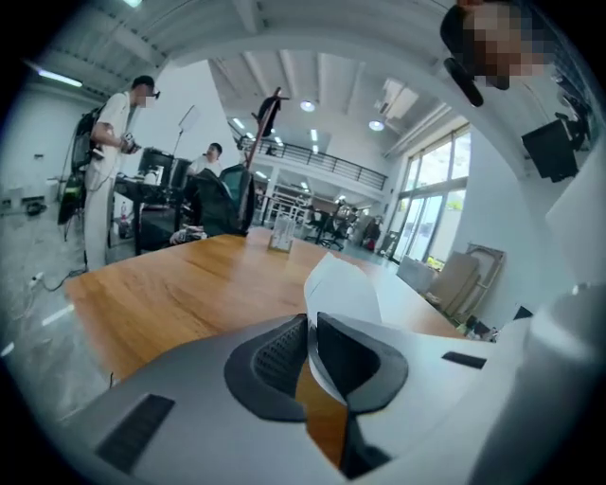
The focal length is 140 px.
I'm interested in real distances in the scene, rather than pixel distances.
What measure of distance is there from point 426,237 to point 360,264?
11.771 ft

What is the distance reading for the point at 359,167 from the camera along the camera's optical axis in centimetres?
524.0

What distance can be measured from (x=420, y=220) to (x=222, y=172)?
459.7 cm

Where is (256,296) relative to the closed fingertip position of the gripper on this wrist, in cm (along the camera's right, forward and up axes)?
(-11.9, 17.3, -5.9)

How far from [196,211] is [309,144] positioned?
19.162 feet

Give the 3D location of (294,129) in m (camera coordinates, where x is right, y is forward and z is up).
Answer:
(-0.581, 4.843, 4.560)

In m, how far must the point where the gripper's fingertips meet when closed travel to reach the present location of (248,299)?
0.21

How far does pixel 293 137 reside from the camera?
5061 mm

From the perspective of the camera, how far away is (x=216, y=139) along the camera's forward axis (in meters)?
2.94

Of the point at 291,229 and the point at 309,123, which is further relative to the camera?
the point at 309,123

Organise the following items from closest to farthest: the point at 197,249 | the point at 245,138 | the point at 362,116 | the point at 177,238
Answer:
the point at 197,249 → the point at 177,238 → the point at 362,116 → the point at 245,138

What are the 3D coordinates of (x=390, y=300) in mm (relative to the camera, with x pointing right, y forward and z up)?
(297, 457, -210)

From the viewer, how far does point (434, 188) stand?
119.00 inches

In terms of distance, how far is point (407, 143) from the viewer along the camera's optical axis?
12.576 ft

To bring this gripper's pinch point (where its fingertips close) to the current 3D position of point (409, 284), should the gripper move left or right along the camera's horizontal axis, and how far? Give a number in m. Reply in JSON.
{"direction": "right", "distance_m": 1.977}

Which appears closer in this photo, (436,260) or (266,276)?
(266,276)

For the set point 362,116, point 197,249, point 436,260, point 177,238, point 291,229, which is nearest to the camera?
point 197,249

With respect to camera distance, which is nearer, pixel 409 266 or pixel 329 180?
pixel 409 266

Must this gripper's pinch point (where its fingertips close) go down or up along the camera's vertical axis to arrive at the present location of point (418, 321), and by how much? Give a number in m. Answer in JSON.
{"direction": "down", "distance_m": 0.196}

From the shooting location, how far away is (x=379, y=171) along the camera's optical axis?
526.9cm

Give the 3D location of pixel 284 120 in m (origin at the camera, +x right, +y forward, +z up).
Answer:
(-0.952, 4.639, 4.864)

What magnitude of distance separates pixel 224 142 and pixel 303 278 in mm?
4840

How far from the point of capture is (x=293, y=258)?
1.909 ft

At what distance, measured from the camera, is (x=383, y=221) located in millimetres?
4972

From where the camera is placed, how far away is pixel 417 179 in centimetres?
386.0

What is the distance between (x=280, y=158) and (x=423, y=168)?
5.25 meters

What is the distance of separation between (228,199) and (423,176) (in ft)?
17.39
